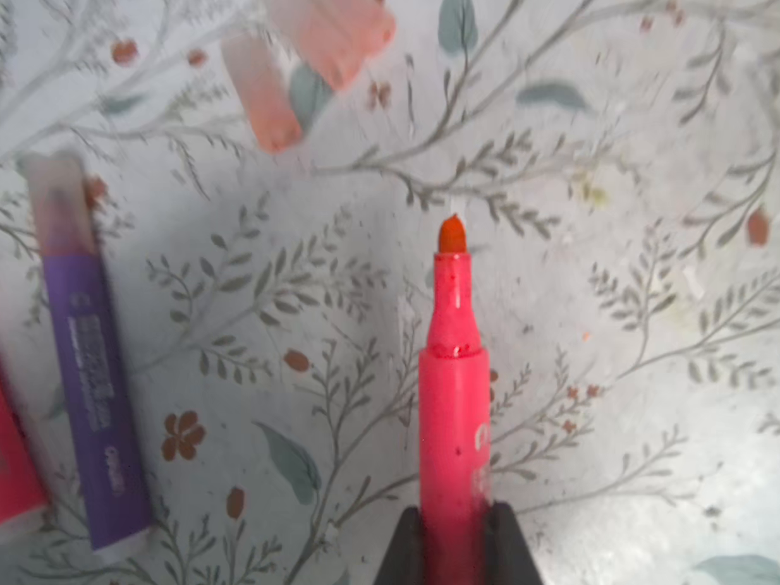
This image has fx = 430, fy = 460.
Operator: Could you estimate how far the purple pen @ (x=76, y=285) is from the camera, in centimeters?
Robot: about 14.6 centimeters
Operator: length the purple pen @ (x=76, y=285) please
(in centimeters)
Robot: about 13.5 centimeters
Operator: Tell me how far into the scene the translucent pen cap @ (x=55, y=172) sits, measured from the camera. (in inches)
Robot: about 6.1 inches
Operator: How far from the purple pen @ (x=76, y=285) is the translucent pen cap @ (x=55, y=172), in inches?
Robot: about 1.7 inches
